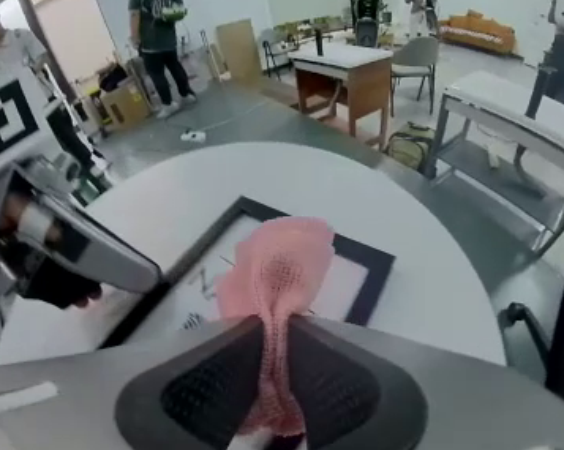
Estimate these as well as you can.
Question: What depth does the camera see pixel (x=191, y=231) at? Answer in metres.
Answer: About 0.233 metres.

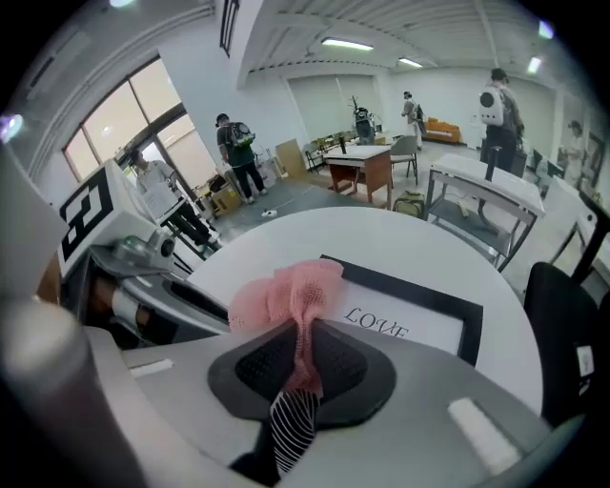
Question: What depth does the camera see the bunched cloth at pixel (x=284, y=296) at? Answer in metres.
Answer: About 0.118 metres.

